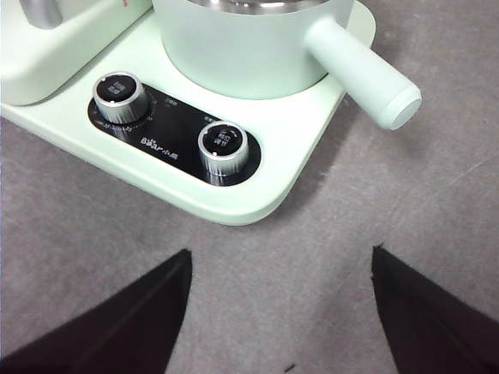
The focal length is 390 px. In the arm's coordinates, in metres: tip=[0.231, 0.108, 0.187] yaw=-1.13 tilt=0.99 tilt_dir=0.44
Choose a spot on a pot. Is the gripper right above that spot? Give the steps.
Pot: at (254, 45)
Where the gripper would land: (278, 358)
Gap right in the image ≈ -0.019 m
Gap up in the image ≈ 0.168 m
Image right, in the arm's axes = (cos(yaw), sin(yaw)) = (cos(-1.13), sin(-1.13)) = (0.427, -0.904)
Image up, in the arm's axes = (-sin(yaw), cos(yaw)) = (0.904, 0.427)
Move = gap right * image right + gap up * image up = -0.019 * (0.427, -0.904) + 0.168 * (0.904, 0.427) = (0.144, 0.089) m
Target = tip + move = (0.231, 0.108) + (0.144, 0.089) = (0.375, 0.197) m
Distance to move = sqrt(0.144^2 + 0.089^2) = 0.169 m
Lined up (within 0.02 m)? 0.169 >= 0.02, so no
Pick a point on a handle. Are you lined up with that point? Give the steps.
Handle: at (386, 94)
Where the gripper would land: (278, 358)
Gap right in the image ≈ 0.062 m
Gap up in the image ≈ 0.121 m
Image right, in the arm's axes = (cos(yaw), sin(yaw)) = (cos(-1.13), sin(-1.13)) = (0.427, -0.904)
Image up, in the arm's axes = (-sin(yaw), cos(yaw)) = (0.904, 0.427)
Move = gap right * image right + gap up * image up = 0.062 * (0.427, -0.904) + 0.121 * (0.904, 0.427) = (0.136, -0.004) m
Target = tip + move = (0.231, 0.108) + (0.136, -0.004) = (0.367, 0.104) m
Distance to move = sqrt(0.136^2 + (-0.004)^2) = 0.136 m
Lined up (within 0.02 m)? 0.136 >= 0.02, so no
